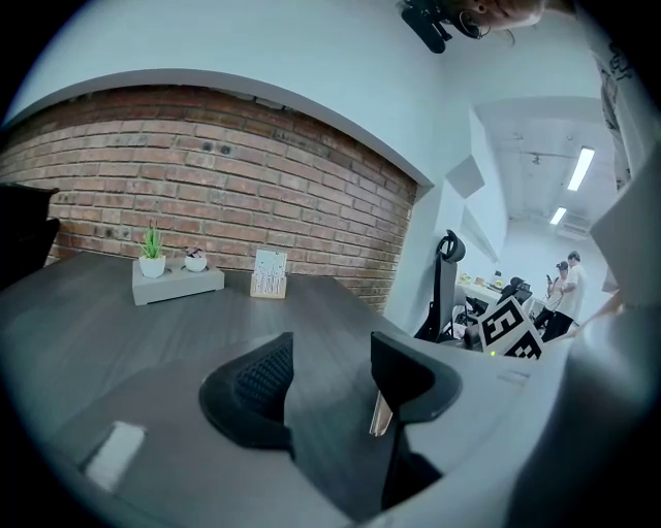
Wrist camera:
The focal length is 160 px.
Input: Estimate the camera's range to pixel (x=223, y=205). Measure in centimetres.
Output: about 47.5 centimetres
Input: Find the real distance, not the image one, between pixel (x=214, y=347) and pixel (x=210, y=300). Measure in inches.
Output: about 6.5 inches
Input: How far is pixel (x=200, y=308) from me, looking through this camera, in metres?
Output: about 0.287 metres
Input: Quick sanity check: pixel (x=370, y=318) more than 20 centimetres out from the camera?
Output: yes
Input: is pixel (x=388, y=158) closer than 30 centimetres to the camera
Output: no
